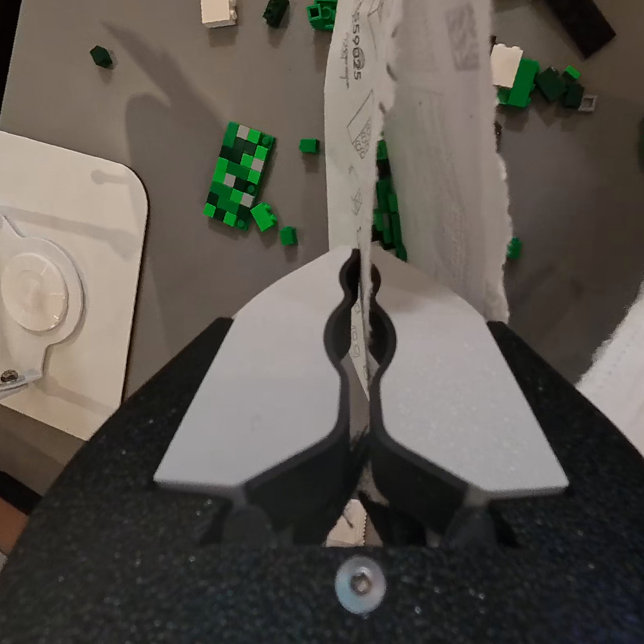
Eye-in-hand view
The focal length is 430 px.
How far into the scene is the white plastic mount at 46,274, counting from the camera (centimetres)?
That's 34.9 centimetres.
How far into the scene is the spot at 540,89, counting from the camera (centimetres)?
That's 21.5 centimetres.
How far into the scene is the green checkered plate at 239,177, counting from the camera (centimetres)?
That's 28.4 centimetres.
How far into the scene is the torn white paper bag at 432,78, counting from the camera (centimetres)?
That's 9.7 centimetres.
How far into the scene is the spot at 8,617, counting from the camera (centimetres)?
That's 5.7 centimetres.
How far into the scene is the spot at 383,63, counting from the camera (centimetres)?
That's 9.7 centimetres.
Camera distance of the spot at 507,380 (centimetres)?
Maybe 8.0 centimetres.
